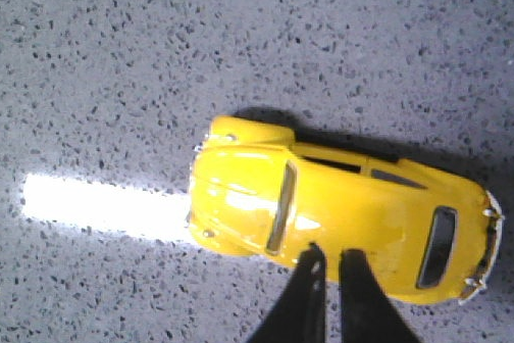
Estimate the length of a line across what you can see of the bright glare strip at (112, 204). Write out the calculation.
Real size: about 1.8 cm
Edge pixels: (108, 232), (115, 185)
Apparent size = sqrt((115 - 108)^2 + (232 - 185)^2) = 48 px
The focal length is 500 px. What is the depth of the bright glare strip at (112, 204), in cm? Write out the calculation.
Distance from the camera = focal length * real size / apparent size = 500 * 1.8 / 48 = 18.8 cm
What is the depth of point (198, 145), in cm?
18.8
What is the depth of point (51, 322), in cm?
19.5
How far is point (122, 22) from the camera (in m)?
0.189
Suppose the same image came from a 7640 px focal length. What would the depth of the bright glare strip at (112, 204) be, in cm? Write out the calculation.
Distance from the camera = focal length * real size / apparent size = 7640 * 1.8 / 48 = 286.5 cm
